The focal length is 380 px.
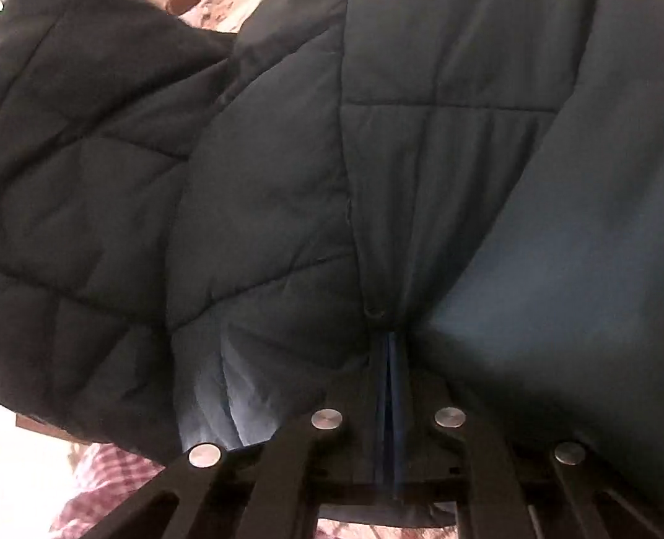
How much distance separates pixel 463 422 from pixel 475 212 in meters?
0.063

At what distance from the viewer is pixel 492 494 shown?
0.057m

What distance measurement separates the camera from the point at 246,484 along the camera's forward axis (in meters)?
0.070

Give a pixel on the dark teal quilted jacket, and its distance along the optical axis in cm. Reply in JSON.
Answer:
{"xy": [448, 125], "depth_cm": 11.5}

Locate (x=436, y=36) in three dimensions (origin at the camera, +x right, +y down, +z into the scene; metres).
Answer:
(0.036, -0.084, 0.116)

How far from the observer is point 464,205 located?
0.110m

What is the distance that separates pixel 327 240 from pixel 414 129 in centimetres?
4.2

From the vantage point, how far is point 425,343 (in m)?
0.112

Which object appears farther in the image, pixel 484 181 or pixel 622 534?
pixel 484 181

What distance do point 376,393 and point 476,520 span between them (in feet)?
0.142

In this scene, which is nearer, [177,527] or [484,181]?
[177,527]

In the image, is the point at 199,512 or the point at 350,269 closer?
the point at 199,512

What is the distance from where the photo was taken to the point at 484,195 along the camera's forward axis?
0.356 feet

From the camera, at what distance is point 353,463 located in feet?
0.243

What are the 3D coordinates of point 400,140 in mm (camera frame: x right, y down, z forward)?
(20, -38, 108)

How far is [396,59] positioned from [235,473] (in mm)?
133

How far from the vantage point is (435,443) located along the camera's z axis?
0.077 metres

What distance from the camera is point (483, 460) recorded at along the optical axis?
0.066 m
